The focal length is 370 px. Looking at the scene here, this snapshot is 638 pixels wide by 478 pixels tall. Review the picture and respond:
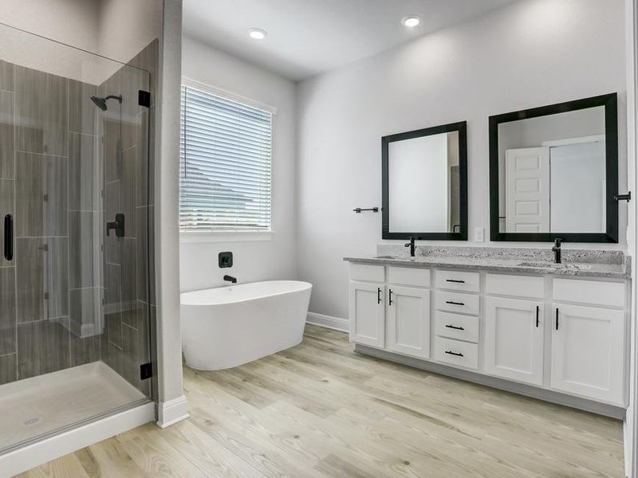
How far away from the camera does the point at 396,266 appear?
2919mm

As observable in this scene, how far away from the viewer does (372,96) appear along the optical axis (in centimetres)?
371

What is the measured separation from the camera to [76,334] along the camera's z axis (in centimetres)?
228

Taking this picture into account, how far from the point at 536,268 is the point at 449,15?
217 centimetres

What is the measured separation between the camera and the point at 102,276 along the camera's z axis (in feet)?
7.21

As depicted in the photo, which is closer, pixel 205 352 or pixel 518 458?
pixel 518 458

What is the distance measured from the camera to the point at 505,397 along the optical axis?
2.36 m

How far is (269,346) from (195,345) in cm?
64

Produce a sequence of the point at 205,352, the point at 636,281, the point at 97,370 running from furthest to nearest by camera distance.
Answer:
the point at 205,352 > the point at 97,370 > the point at 636,281

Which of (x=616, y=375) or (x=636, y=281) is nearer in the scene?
(x=636, y=281)

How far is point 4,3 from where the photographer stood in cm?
255

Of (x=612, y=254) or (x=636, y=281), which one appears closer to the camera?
(x=636, y=281)

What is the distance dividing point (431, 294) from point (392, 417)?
0.98 metres

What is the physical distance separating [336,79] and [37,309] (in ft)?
11.1

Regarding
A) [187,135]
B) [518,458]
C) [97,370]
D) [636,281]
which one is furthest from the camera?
[187,135]

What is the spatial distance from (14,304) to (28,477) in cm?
85

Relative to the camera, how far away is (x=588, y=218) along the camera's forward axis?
99.1 inches

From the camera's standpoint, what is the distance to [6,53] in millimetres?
1808

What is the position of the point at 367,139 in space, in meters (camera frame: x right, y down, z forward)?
(0.50, -1.04, 3.78)

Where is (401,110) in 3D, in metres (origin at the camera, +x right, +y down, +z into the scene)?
(0.80, -1.24, 3.51)

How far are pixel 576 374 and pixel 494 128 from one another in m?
1.87

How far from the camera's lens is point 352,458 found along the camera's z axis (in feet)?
5.76

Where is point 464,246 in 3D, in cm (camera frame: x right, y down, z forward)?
(125, 6, 309)
